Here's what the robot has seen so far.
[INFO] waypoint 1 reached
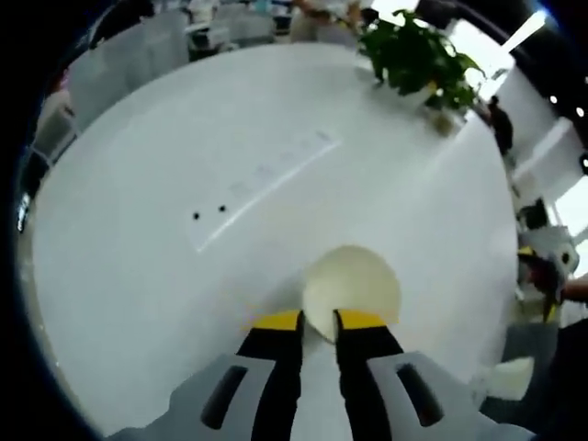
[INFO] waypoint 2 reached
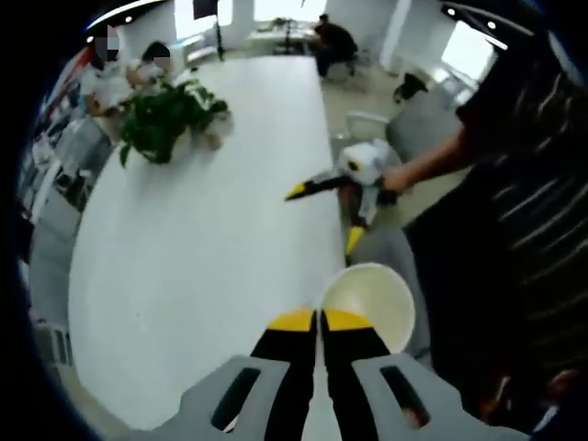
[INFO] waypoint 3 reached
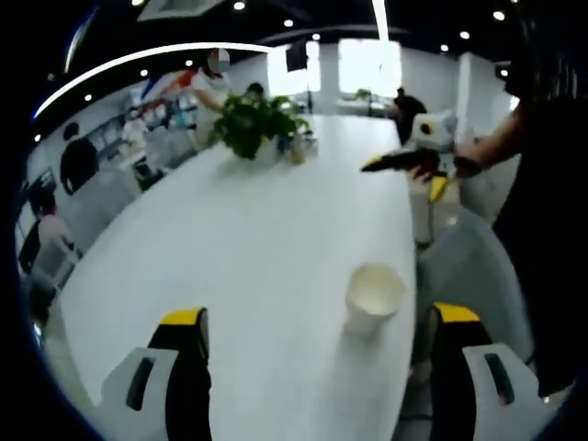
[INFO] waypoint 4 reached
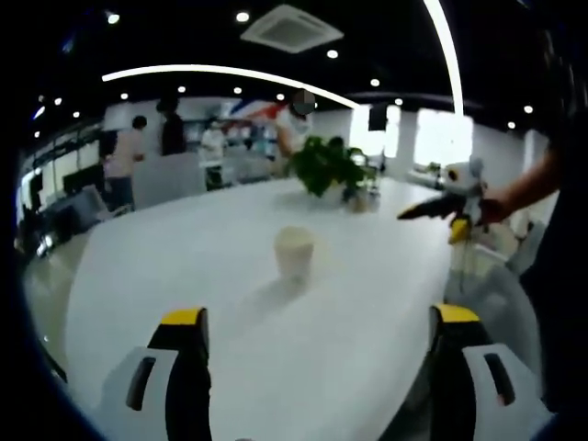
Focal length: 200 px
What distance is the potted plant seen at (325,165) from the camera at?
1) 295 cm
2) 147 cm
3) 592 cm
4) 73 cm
4) 73 cm
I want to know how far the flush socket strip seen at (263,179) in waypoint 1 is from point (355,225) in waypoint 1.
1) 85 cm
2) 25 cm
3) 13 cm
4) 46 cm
3) 13 cm
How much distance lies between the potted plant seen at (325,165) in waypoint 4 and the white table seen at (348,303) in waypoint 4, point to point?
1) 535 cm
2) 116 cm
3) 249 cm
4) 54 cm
4) 54 cm
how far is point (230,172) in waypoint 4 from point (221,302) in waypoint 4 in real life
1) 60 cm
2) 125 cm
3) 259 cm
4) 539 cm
3) 259 cm
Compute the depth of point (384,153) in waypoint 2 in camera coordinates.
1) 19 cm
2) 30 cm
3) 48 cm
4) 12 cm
2) 30 cm
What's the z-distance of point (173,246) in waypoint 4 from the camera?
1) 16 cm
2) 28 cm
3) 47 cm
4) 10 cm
3) 47 cm
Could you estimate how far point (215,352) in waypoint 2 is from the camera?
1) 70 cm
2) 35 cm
2) 35 cm
